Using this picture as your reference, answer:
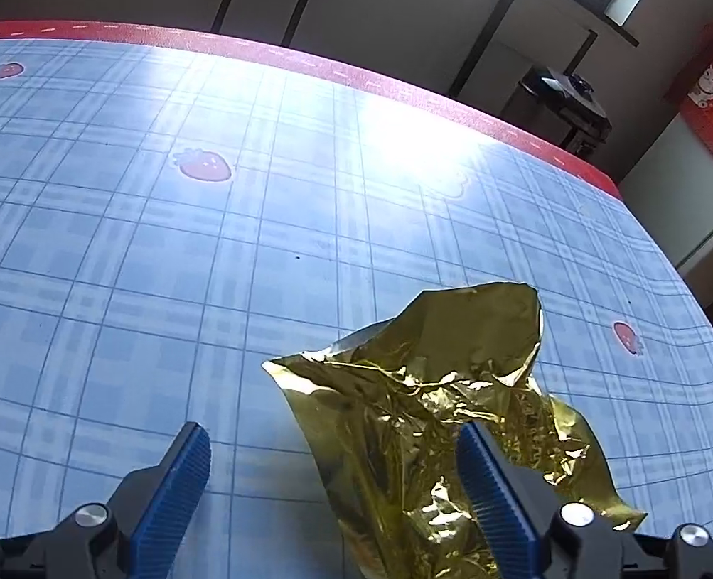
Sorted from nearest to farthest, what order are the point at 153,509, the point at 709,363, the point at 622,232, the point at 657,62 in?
the point at 153,509
the point at 709,363
the point at 622,232
the point at 657,62

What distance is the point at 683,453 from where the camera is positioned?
20.2 centimetres

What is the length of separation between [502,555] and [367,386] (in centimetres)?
6.3

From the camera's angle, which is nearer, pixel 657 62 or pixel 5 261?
pixel 5 261

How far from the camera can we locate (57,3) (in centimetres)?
70.3

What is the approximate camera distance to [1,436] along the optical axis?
9.5 cm

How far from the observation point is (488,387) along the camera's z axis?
0.139 meters

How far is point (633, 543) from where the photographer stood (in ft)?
0.206

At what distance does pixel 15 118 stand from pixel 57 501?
0.665 feet

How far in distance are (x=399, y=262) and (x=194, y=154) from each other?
0.371 feet

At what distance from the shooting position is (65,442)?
0.103 metres

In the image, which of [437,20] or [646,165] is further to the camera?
[646,165]

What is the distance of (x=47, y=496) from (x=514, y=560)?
12.1 centimetres

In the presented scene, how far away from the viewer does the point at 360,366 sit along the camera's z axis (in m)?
0.124

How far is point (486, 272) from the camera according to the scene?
22.3 cm

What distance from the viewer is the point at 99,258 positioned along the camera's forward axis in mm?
146

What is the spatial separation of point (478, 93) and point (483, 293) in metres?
1.285

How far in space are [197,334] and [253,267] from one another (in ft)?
0.126

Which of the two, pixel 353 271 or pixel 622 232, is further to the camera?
pixel 622 232

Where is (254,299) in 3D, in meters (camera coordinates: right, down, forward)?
(-0.038, 0.003, 0.161)

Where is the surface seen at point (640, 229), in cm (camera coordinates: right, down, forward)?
(27.9, -6.3, 36.3)

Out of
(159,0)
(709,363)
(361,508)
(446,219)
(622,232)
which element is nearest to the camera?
(361,508)

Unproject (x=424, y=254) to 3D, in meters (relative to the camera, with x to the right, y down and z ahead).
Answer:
(0.033, -0.017, 0.212)
